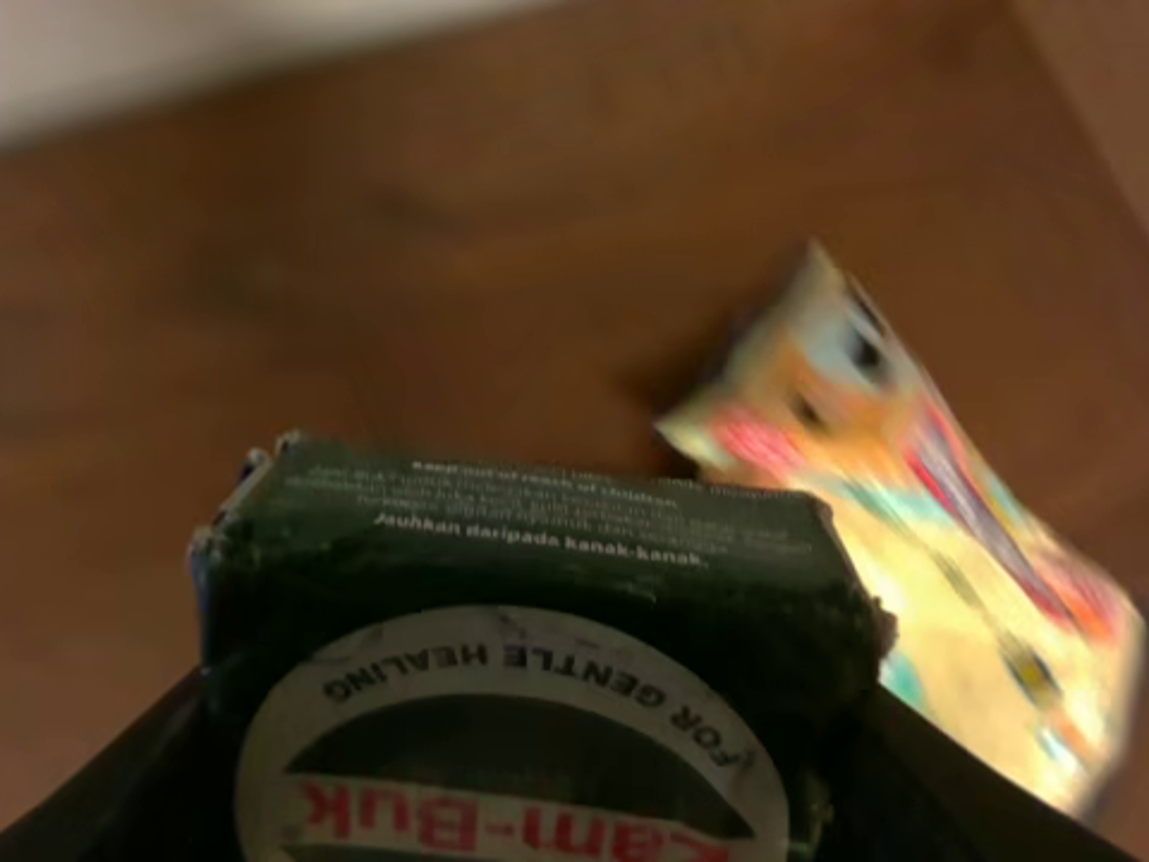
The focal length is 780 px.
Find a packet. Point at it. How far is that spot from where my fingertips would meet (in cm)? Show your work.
Where the fingertips would meet: pixel (489, 712), depth ≈ 9.5 cm
Packet: pixel (819, 420), depth ≈ 28.0 cm
Ahead = object depth - fingertip depth = 28.0 - 9.5 = 18.5 cm
Right of the fingertips ≈ 11.9 cm
Down from the fingertips ≈ -3.7 cm
Total distance = sqrt(ahead^2 + right^2 + down^2) = sqrt(18.5^2 + 11.9^2 + (-3.7)^2) = 22.3 cm
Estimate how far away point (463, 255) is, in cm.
31.6
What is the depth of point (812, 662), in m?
0.067
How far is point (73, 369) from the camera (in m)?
0.270
